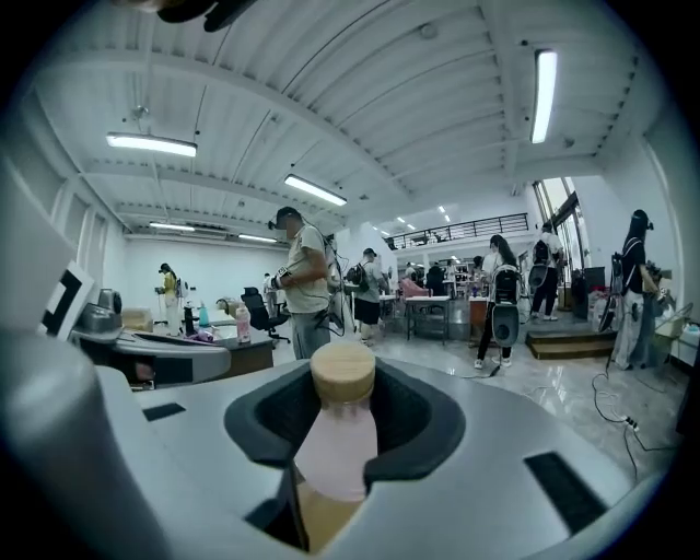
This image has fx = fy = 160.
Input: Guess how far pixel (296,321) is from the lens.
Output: 118.3 centimeters
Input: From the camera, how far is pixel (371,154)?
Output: 197.2 centimeters
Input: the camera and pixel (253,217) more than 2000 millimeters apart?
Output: Yes
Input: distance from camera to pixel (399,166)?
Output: 221.7 centimeters
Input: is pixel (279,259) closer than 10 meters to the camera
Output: Yes
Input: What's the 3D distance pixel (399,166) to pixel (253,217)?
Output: 355.4 centimeters
